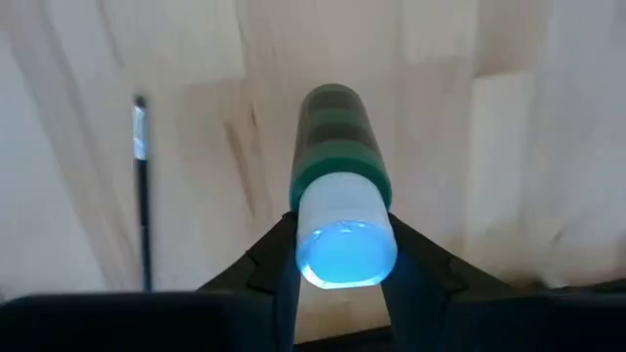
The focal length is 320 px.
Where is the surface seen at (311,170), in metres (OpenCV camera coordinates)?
(0.000, -0.001, 0.098)

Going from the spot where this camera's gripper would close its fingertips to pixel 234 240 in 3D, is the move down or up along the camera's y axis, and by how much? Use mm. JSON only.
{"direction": "down", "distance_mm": 28}

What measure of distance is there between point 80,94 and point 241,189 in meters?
0.11

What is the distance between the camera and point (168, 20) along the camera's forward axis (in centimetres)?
17.6

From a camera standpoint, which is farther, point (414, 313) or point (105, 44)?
point (105, 44)

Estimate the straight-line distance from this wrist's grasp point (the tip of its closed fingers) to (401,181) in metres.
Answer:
0.13

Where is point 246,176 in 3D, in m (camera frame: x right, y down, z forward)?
(-0.043, 0.002, 0.210)

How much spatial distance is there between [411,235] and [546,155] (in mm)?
206

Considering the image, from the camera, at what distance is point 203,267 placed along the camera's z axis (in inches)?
9.01

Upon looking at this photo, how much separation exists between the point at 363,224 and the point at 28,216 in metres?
0.23

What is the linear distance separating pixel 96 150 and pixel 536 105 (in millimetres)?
290

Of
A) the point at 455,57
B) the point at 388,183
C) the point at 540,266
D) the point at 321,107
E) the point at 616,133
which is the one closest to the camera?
the point at 388,183

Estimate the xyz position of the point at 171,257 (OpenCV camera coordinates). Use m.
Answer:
(-0.099, 0.059, 0.223)

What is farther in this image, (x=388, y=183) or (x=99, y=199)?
(x=99, y=199)

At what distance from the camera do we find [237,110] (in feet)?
0.64

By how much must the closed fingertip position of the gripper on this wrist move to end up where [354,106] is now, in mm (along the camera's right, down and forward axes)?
(8, -48, 28)

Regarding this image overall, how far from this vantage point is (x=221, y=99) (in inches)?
7.58

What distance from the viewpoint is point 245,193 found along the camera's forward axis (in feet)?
0.70

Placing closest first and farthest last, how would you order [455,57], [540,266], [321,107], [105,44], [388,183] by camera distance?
[388,183] < [321,107] < [105,44] < [455,57] < [540,266]

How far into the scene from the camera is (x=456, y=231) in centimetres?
24.3

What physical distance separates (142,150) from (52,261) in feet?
0.34

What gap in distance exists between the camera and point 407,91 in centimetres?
20.4

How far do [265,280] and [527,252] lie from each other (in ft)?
0.90

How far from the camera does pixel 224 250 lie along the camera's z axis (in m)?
0.23

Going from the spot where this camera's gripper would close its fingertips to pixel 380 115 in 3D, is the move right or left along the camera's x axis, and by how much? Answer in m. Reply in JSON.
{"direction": "right", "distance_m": 0.035}

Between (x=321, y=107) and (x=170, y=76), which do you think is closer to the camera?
(x=321, y=107)

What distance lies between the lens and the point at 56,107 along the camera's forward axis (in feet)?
0.60
